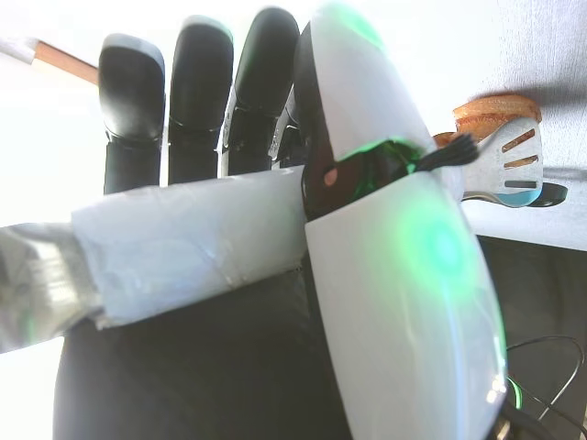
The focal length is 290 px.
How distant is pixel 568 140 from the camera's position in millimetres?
171

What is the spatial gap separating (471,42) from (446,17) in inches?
0.71

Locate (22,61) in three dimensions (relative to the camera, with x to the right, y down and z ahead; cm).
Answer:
(-25.0, -16.0, 24.8)

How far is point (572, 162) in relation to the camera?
0.194m

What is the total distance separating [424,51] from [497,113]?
54 mm

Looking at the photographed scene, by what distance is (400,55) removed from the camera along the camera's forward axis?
5.60 inches

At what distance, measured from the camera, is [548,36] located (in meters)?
0.108

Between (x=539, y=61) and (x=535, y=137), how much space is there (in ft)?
0.110

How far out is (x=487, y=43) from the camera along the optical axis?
12.1cm

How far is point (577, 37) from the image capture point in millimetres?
104

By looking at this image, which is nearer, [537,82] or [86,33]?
[537,82]

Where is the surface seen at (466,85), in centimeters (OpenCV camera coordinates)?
(9.1, -8.0, 15.1)

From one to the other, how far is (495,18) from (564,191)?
0.168 meters

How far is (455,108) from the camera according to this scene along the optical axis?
0.563 ft

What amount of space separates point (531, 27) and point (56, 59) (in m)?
0.308

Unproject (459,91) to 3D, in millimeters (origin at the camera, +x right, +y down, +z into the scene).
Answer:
(90, -80, 156)

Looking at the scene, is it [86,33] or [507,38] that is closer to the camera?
[507,38]

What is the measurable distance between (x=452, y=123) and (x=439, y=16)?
0.087 metres

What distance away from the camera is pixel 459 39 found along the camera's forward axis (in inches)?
4.84

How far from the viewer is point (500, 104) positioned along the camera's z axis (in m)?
0.149
